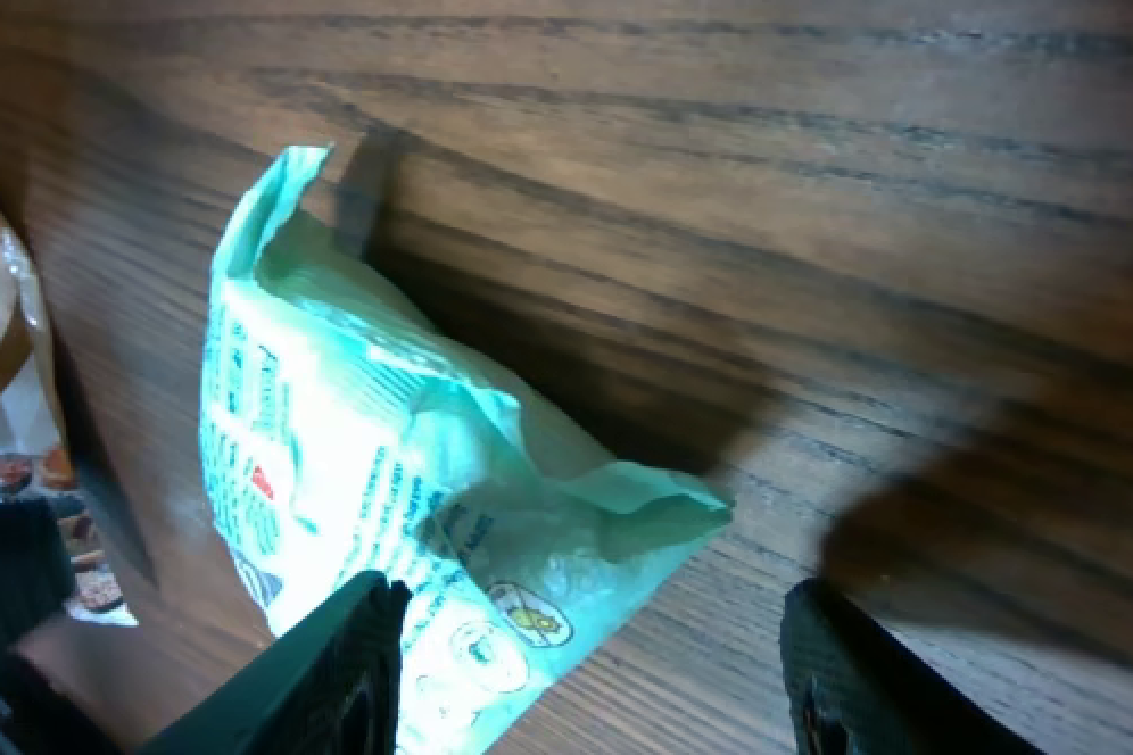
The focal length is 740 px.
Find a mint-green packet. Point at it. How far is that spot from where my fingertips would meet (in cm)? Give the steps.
Where the fingertips would meet: pixel (608, 613), depth ≈ 9.5 cm
Mint-green packet: pixel (397, 462), depth ≈ 9.2 cm
Forward = object depth - fingertip depth = 9.2 - 9.5 = -0.3 cm
Right of the fingertips ≈ -2.6 cm
Down from the fingertips ≈ -2.0 cm
Total distance = √(forward² + right² + down²) = √((-0.3)² + (-2.6)² + (-2.0)²) = 3.3 cm
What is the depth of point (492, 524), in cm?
9.1
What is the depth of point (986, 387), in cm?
7.7
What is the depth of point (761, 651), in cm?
10.9
